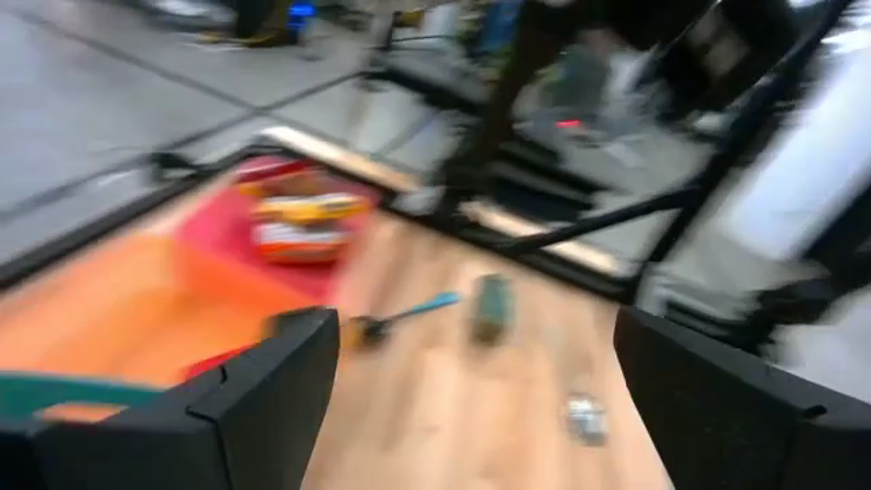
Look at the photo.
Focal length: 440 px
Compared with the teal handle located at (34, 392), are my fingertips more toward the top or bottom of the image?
top

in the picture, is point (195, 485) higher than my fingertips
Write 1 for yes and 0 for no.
0

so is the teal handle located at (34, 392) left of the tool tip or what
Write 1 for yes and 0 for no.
1

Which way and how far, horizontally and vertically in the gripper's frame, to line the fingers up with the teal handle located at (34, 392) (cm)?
24.7 cm to the left, then 11.1 cm down

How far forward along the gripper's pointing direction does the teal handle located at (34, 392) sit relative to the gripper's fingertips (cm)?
11.4 cm

